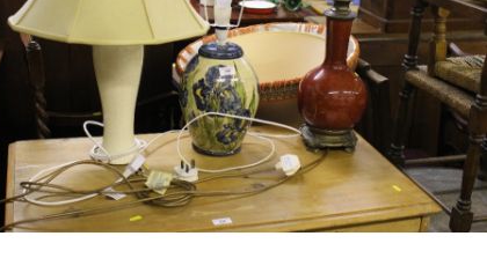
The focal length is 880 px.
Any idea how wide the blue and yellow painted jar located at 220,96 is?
0.2 m

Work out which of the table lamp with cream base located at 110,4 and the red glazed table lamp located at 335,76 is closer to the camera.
the table lamp with cream base

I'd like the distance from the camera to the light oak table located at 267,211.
1.8 m

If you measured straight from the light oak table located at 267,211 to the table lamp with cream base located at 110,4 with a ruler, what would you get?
0.5 m

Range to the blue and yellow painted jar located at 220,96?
2.0 m

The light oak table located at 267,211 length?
0.9 m

